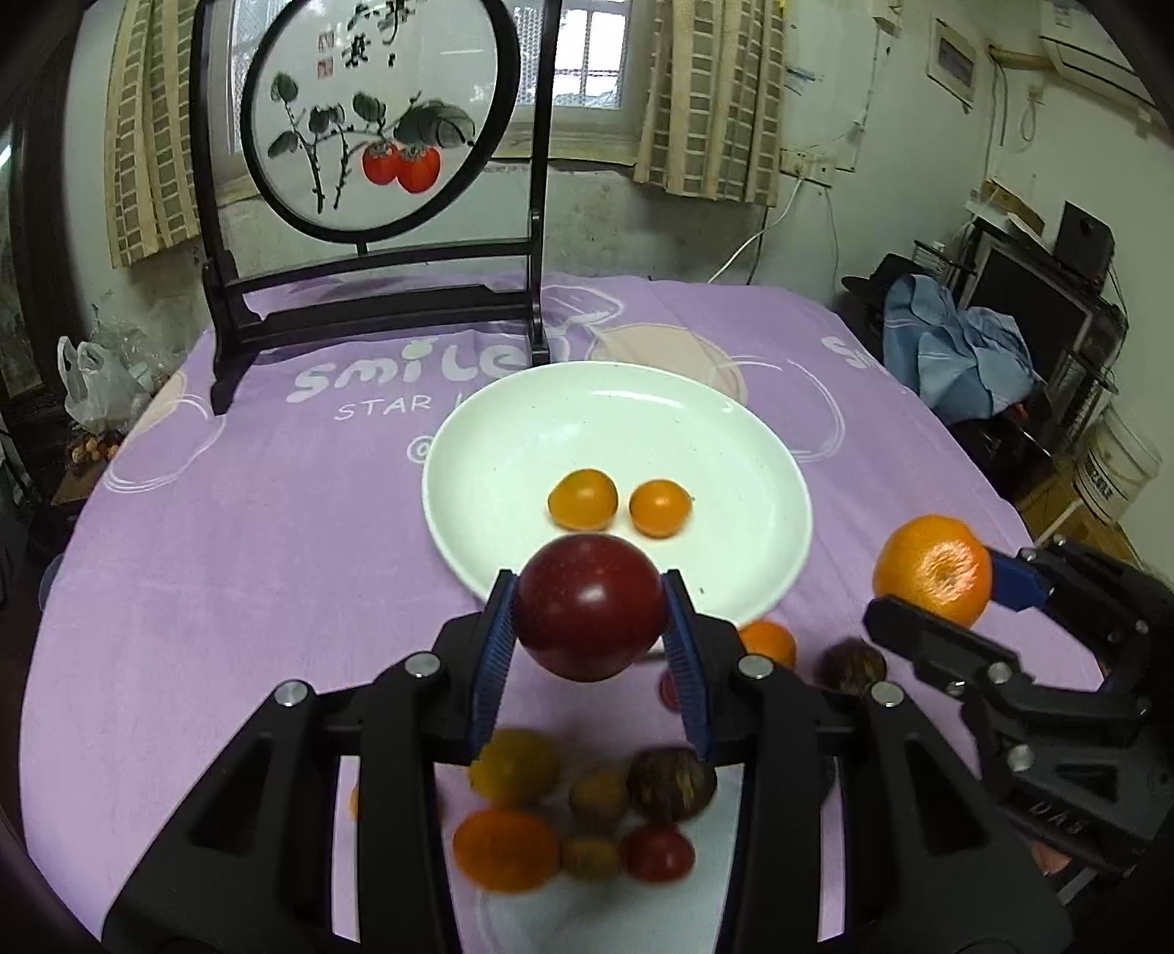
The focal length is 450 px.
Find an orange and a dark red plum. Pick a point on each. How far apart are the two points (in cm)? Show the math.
Orange: pixel (934, 569), depth ≈ 10.1 cm
Dark red plum: pixel (589, 615), depth ≈ 9.4 cm
Offset in the image plane ≈ 10.2 cm
Depth offset = 10.1 − 9.4 = 0.7 cm
Distance = √(offset in the image plane² + depth offset²) = √(10.2² + 0.7²) = 10.2 cm
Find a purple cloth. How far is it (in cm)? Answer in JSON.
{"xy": [257, 551], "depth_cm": 23.9}
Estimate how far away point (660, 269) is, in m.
1.073
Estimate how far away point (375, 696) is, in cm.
6.6
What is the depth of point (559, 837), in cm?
15.4
